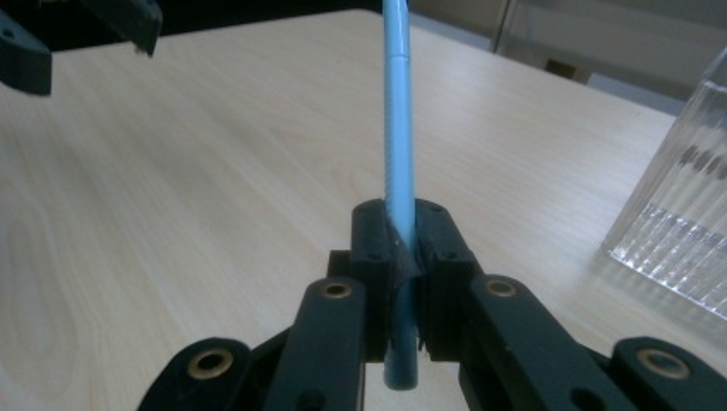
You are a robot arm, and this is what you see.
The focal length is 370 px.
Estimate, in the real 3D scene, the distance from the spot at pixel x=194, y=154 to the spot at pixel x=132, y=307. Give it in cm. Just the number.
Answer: 13.3
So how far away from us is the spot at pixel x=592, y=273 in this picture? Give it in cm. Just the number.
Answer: 21.4
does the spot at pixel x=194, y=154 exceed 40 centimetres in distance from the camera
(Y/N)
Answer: N
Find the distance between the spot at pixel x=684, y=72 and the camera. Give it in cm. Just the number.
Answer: 121.7
